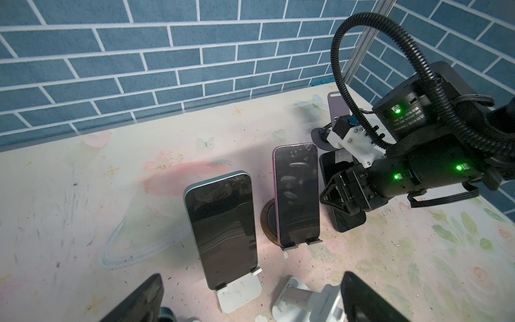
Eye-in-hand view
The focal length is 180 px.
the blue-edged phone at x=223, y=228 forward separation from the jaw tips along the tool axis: 0.089 m.
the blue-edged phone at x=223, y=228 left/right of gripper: Left.
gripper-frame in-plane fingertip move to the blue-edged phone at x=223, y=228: Left 0.031 m; down 0.053 m.
